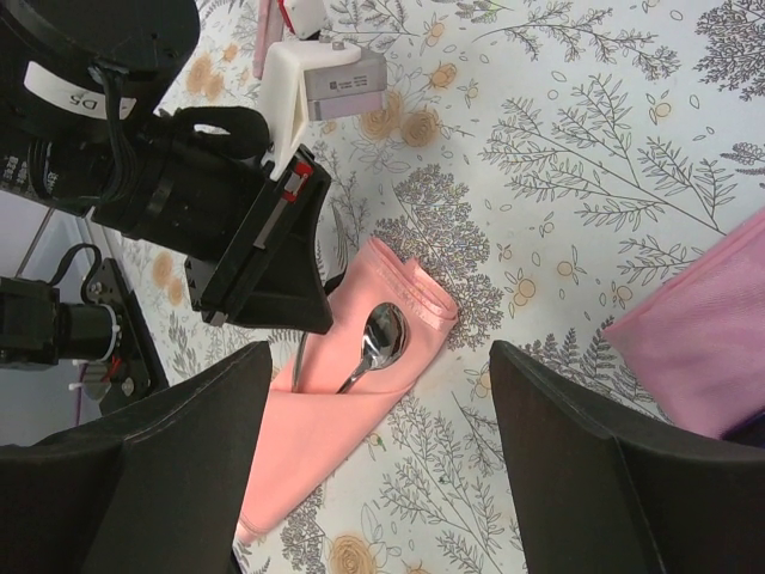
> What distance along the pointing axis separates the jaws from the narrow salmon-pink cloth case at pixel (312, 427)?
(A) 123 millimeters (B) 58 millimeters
(B) 58 millimeters
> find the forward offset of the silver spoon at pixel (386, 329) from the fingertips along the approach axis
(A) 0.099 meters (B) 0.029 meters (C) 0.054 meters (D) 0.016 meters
(A) 0.099 meters
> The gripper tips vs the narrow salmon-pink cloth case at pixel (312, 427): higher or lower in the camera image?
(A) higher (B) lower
(A) higher
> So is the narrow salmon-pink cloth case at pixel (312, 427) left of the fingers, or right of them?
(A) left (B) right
(A) left
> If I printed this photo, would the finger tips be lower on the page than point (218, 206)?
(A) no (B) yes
(B) yes
